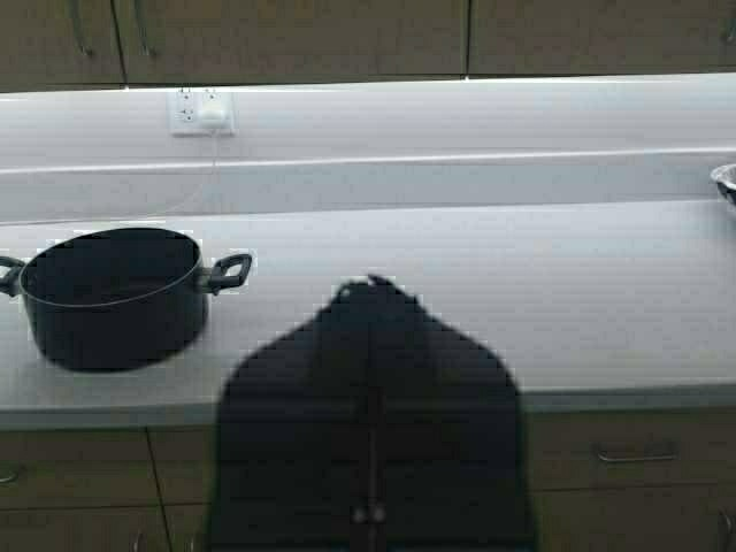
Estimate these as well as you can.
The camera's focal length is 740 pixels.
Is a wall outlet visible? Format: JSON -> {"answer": true}
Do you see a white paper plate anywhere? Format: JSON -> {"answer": false}
